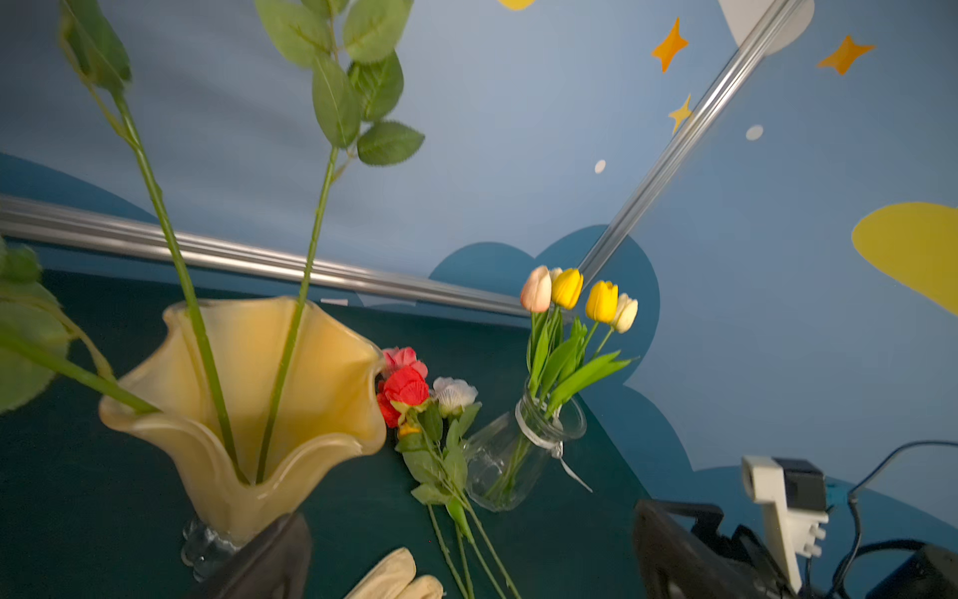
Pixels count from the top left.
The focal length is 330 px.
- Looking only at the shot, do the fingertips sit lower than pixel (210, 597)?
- no
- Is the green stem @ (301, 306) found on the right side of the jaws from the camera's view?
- no
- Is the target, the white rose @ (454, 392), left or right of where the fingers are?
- left
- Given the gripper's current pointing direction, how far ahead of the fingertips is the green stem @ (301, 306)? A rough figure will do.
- 16 cm
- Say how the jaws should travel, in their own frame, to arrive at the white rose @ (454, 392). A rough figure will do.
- 3 cm to the left, 24 cm down, 35 cm forward
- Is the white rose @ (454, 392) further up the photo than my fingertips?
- yes
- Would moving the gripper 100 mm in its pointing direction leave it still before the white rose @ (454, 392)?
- yes
